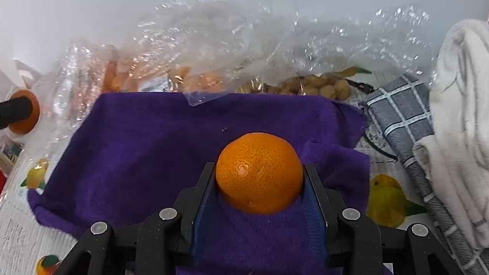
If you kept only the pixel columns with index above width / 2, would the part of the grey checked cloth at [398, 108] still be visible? Yes
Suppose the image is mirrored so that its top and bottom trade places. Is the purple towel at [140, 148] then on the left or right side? Left
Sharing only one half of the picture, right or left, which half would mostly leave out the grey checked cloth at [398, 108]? Left
